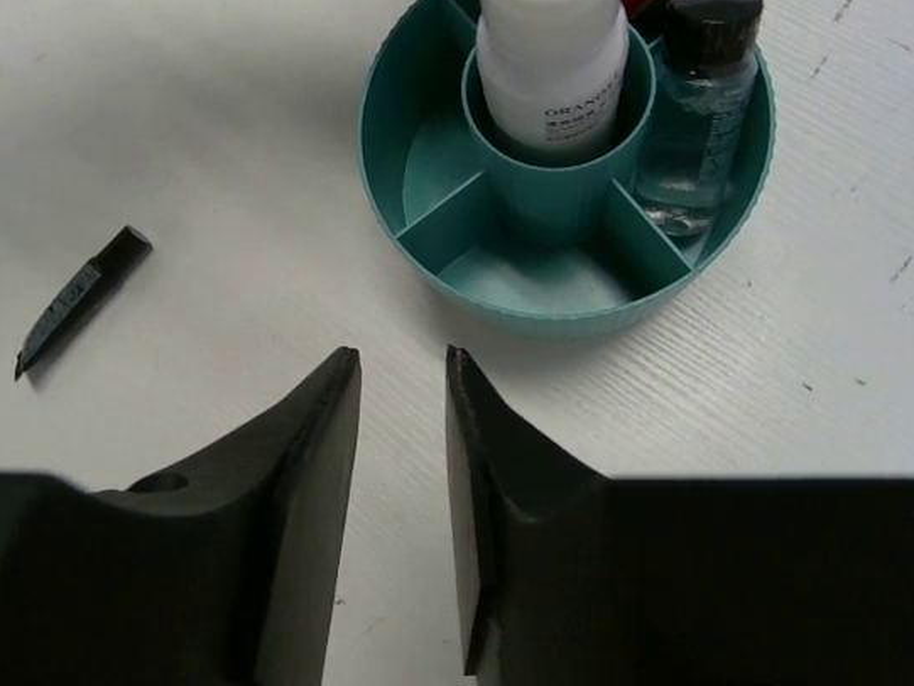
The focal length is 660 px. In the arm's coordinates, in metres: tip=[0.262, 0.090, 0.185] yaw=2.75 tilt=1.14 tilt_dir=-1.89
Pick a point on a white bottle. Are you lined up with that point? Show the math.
White bottle: pixel (551, 21)
Going straight down, the gripper lands at: (476, 411)
Error right in the picture ≈ 0.036 m
Error up in the picture ≈ 0.080 m
Picture right, in the arm's axes = (cos(yaw), sin(yaw)) = (cos(2.75), sin(2.75)) = (-0.924, 0.382)
Picture up, in the arm's axes = (-sin(yaw), cos(yaw)) = (-0.382, -0.924)
Move = error right * picture right + error up * picture up = 0.036 * (-0.924, 0.382) + 0.080 * (-0.382, -0.924) = (-0.064, -0.060) m
Target = tip + move = (0.262, 0.090) + (-0.064, -0.060) = (0.198, 0.030) m
Distance to move = sqrt((-0.064)^2 + (-0.060)^2) = 0.088 m
Lined up (within 0.02 m)? 0.088 >= 0.02, so no
